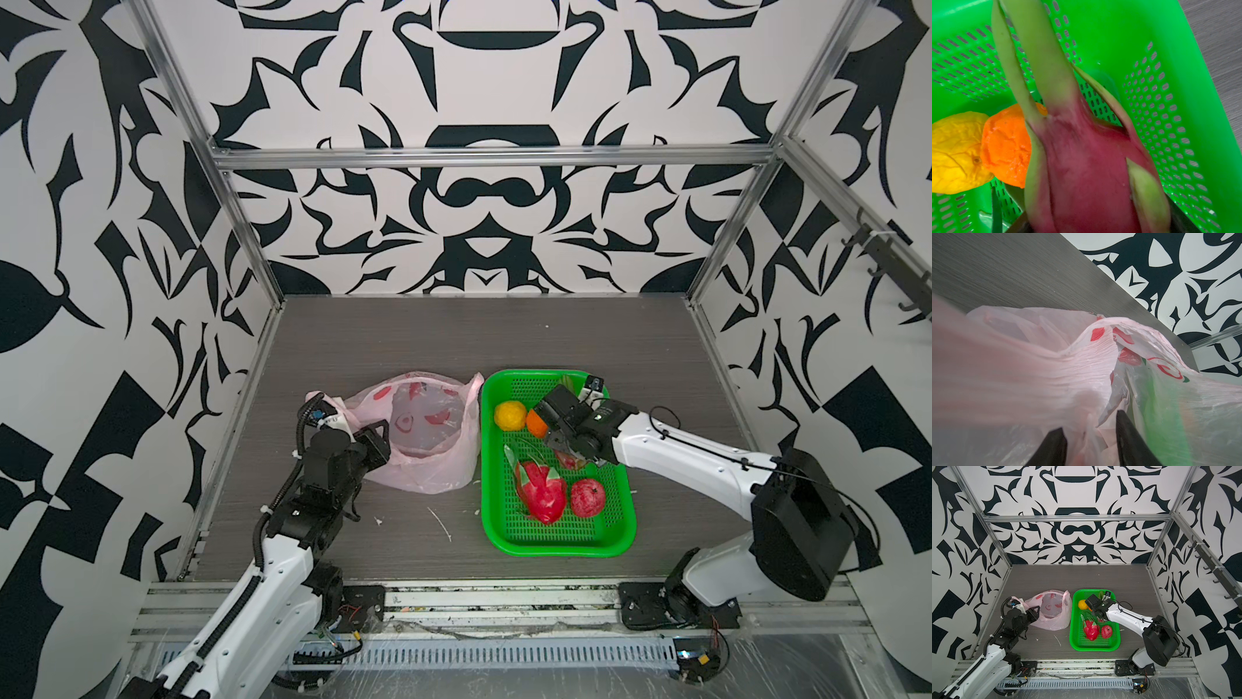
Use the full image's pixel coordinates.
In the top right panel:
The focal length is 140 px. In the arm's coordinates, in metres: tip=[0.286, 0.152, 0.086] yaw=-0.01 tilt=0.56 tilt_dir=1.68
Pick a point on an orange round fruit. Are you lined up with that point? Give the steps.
Orange round fruit: pixel (1004, 146)
Where the gripper would land: (1111, 168)
Offset right in the image ≈ -0.086 m
Offset up in the image ≈ 0.028 m
Image right, in the arm's axes = (cos(yaw), sin(yaw)) = (cos(-0.01), sin(-0.01)) = (1.000, -0.010)
Image up, in the arm's axes = (-sin(yaw), cos(yaw)) = (0.010, 1.000)
Move = offset right × image right + offset up × image up = -0.086 × (1.000, -0.010) + 0.028 × (0.010, 1.000) = (-0.086, 0.029) m
New position = tip + move = (0.286, 0.152) + (-0.086, 0.029) = (0.200, 0.181) m
Length of the move = √((-0.086)² + 0.029²) = 0.091 m
Lined up (within 0.02 m)? 0.091 ≥ 0.02, so no
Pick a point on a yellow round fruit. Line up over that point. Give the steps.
Yellow round fruit: pixel (946, 153)
Where the gripper would land: (1111, 168)
Offset right in the image ≈ -0.137 m
Offset up in the image ≈ 0.023 m
Image right, in the arm's axes = (cos(yaw), sin(yaw)) = (cos(-0.01), sin(-0.01)) = (1.000, -0.010)
Image up, in the arm's axes = (-sin(yaw), cos(yaw)) = (0.010, 1.000)
Move = offset right × image right + offset up × image up = -0.137 × (1.000, -0.010) + 0.023 × (0.010, 1.000) = (-0.137, 0.024) m
New position = tip + move = (0.286, 0.152) + (-0.137, 0.024) = (0.149, 0.176) m
Length of the move = √((-0.137)² + 0.024²) = 0.139 m
Lined up already (within 0.02 m)? 0.139 ≥ 0.02, so no
